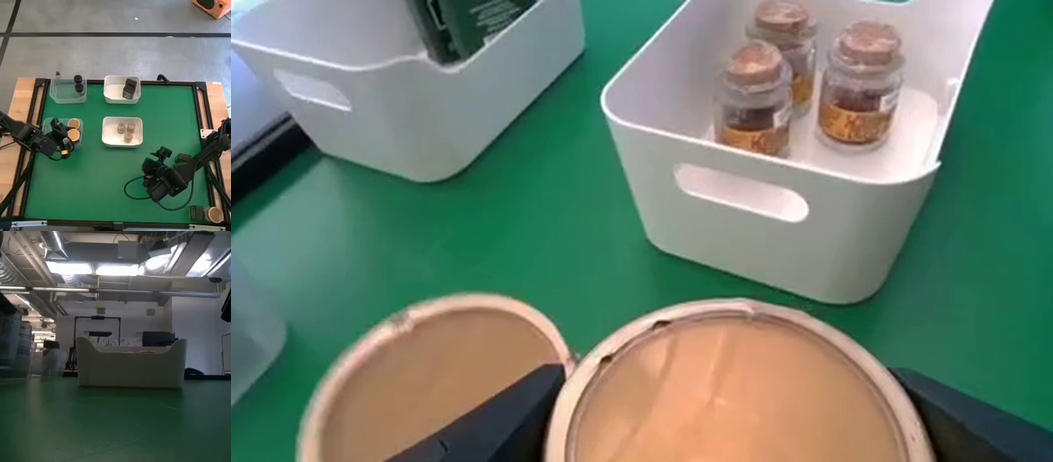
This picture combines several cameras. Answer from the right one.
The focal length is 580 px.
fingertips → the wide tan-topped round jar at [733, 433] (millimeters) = 23
